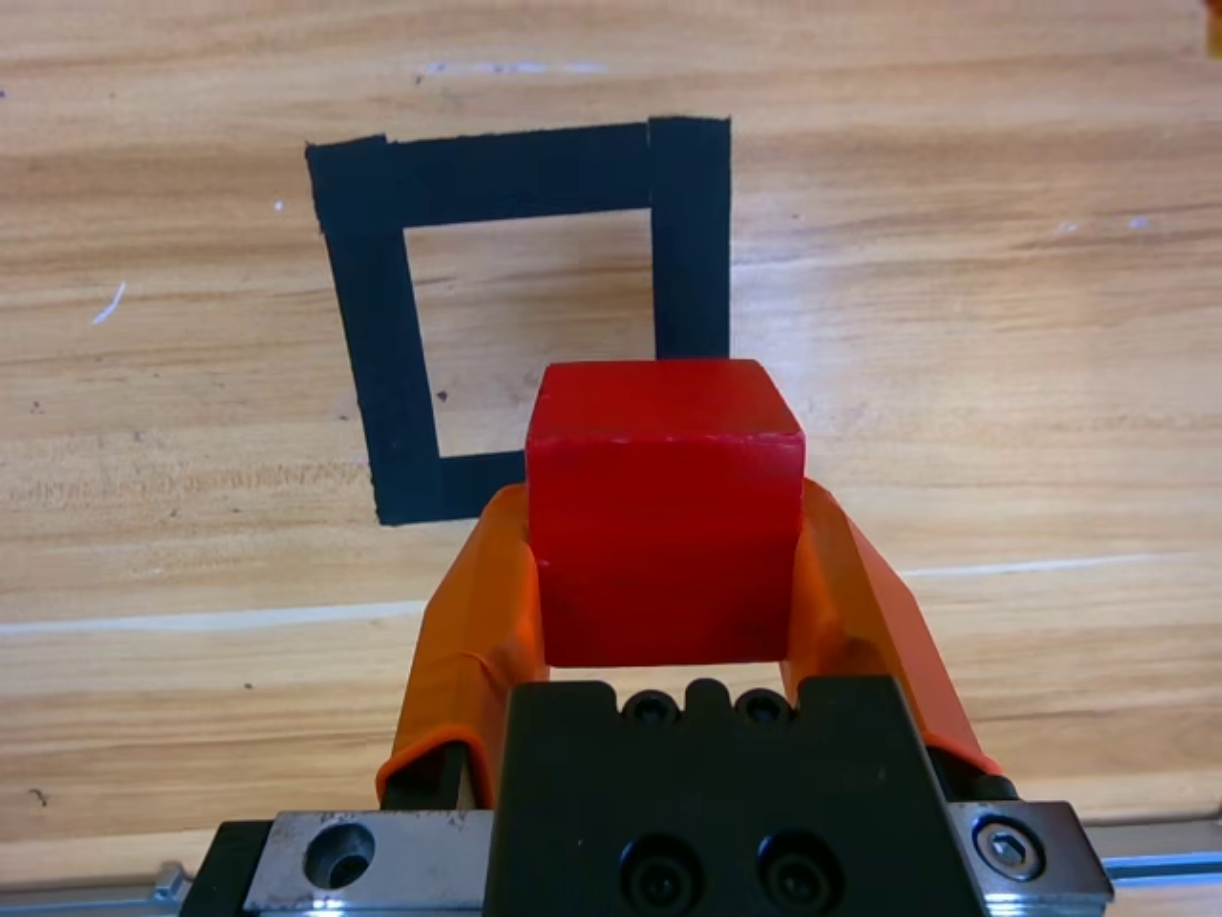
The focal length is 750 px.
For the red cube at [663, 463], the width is 3.9 centimeters.
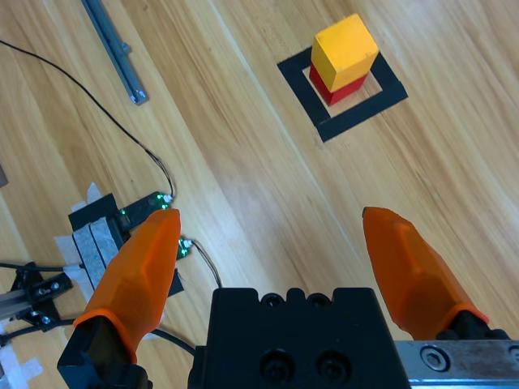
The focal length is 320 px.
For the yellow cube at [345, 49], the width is 5.6 centimeters.
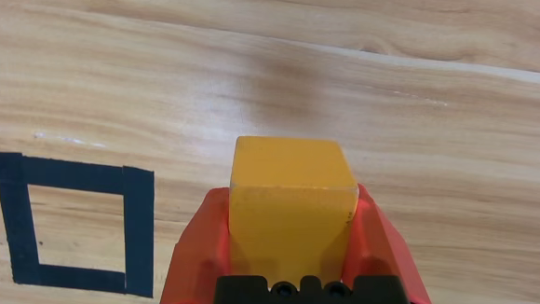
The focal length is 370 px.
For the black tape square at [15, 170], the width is 10.1 centimeters.
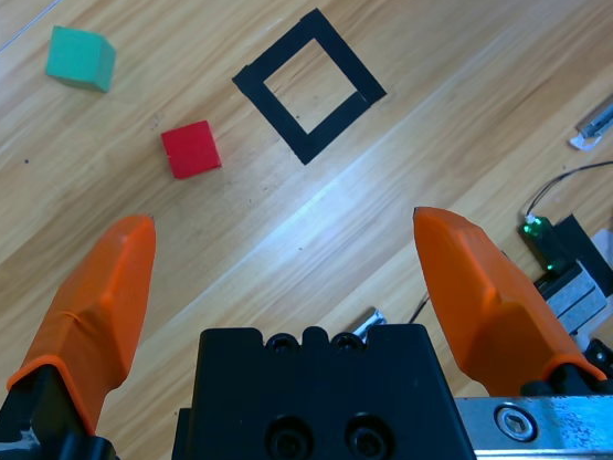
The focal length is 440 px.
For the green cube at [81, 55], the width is 5.0 centimeters.
